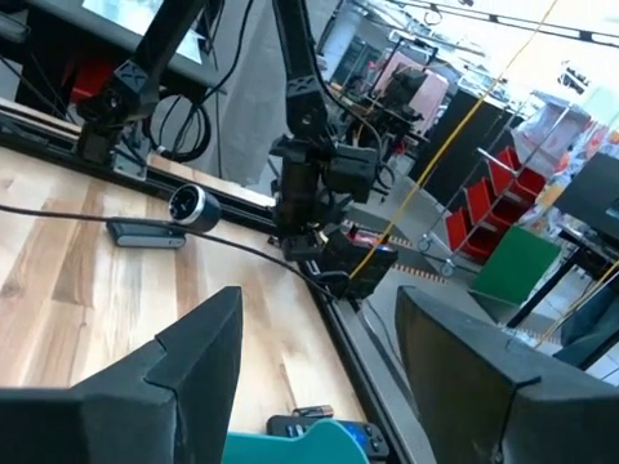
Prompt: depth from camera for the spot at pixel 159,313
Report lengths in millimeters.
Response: ~457 mm

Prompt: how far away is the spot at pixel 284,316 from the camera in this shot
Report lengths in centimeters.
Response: ~58 cm

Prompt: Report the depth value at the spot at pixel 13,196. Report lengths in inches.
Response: ~19 in

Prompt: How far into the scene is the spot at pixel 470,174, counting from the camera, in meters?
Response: ~4.55 m

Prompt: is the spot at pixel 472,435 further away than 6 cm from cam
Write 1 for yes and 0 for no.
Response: 1

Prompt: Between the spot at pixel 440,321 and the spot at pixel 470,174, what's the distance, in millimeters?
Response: ~4812 mm

